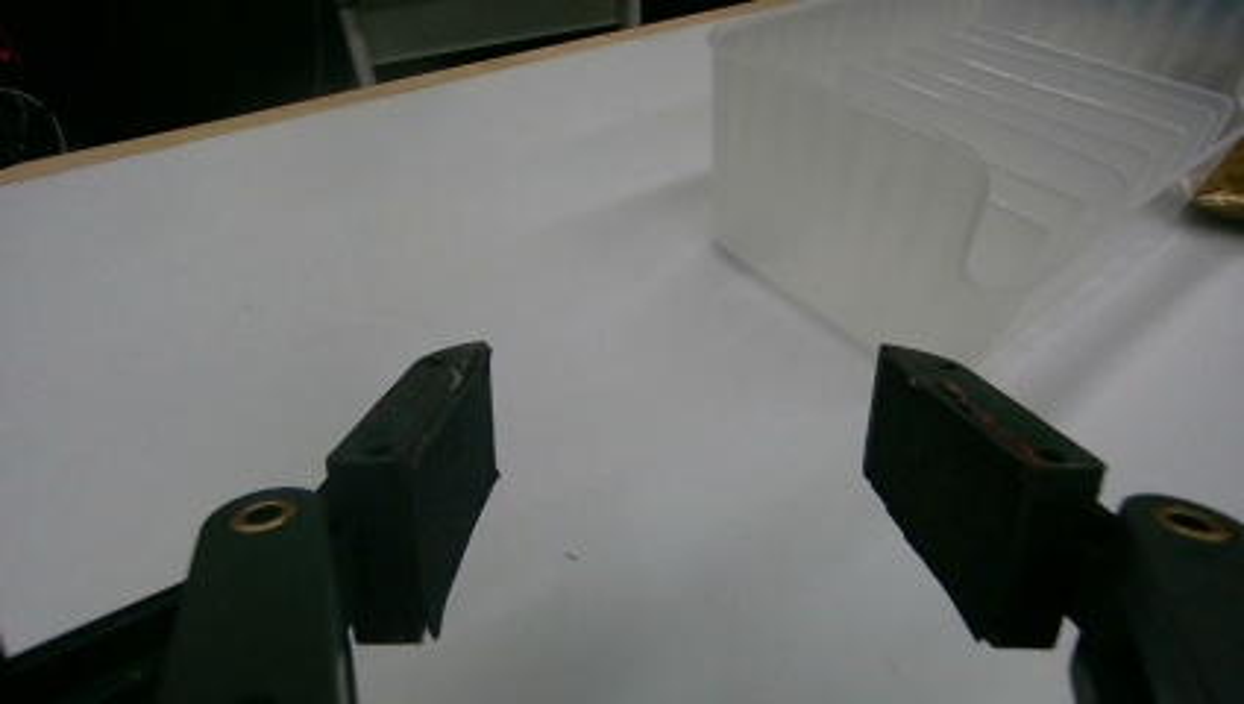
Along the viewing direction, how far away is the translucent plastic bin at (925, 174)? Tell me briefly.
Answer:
Around 193 mm.
